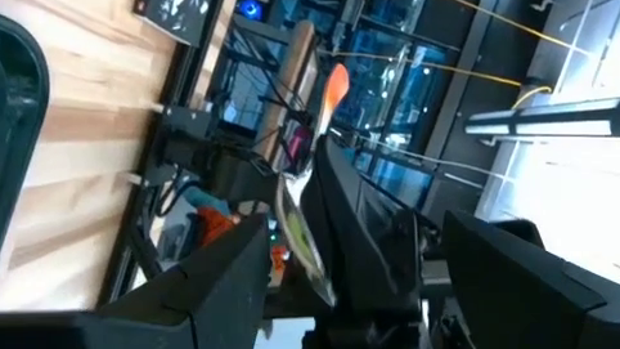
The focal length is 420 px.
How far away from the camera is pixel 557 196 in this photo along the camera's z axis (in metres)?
3.554

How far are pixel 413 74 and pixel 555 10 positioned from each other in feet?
5.257

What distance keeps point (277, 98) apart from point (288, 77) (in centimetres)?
10.8

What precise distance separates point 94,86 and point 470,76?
180.29 inches

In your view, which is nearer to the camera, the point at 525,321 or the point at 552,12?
the point at 525,321

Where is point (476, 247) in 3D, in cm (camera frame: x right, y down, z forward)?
(3.5, 1.5, 8.7)

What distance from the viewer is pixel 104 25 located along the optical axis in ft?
1.359

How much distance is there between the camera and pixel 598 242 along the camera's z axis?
2977mm

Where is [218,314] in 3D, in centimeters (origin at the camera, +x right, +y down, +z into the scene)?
(-1.5, 2.2, 6.8)

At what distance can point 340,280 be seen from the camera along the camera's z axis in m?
0.188

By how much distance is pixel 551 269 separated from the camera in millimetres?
71

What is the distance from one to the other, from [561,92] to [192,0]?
13.796 feet

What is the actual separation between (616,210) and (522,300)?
3.542 m

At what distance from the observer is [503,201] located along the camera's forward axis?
4.372m

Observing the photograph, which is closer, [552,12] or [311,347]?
[311,347]

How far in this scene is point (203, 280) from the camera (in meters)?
0.070

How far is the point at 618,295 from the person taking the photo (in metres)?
0.062

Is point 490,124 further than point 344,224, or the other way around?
point 490,124

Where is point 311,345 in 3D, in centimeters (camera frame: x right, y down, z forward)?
(0.1, 8.5, 21.0)

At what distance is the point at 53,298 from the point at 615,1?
14.690 feet

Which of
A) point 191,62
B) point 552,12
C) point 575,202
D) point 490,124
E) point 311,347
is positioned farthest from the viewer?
point 552,12

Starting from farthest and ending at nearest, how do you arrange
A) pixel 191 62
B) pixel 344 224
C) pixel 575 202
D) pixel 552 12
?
1. pixel 552 12
2. pixel 575 202
3. pixel 191 62
4. pixel 344 224

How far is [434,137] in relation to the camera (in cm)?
460.3
